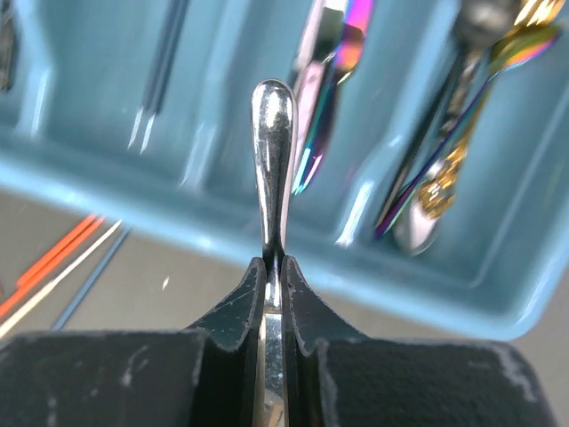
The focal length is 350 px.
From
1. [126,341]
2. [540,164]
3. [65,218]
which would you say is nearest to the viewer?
[126,341]

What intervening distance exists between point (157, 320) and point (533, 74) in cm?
38.7

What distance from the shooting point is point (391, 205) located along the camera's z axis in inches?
11.67

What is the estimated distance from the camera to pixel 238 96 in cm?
25.3

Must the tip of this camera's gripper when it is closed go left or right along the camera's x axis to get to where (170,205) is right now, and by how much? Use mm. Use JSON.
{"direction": "left", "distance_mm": 76}

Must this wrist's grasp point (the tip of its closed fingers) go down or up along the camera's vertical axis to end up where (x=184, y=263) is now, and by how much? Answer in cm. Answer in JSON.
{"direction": "down", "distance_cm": 2.4}

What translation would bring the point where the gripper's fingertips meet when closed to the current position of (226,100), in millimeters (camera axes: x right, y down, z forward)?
(-35, -96, 80)

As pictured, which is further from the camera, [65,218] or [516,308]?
[65,218]

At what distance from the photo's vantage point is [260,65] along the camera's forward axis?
0.27m

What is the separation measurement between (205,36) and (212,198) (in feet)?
0.43

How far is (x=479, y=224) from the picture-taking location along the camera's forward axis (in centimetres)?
28.9

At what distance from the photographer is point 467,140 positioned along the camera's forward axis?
0.29m

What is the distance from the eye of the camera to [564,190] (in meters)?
0.23

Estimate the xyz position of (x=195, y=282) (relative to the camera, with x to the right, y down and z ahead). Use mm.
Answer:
(-84, 62, 326)

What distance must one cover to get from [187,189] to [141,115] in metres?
0.09

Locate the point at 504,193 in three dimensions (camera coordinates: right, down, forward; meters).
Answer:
(0.176, -0.018, 0.276)

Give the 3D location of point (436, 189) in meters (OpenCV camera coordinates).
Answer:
(0.130, -0.023, 0.295)

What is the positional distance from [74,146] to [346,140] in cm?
21.6

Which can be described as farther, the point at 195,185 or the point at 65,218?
the point at 65,218

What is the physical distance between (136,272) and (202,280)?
0.202 ft

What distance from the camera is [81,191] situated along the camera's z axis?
0.713ft

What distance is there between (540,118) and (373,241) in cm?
15.9

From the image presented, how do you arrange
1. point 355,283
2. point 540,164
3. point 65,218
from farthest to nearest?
point 65,218
point 540,164
point 355,283

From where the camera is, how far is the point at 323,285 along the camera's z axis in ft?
0.77

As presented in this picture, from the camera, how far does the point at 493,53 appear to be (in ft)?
0.86

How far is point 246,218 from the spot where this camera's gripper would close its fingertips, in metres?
0.13

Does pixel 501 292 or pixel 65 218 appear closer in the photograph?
pixel 501 292
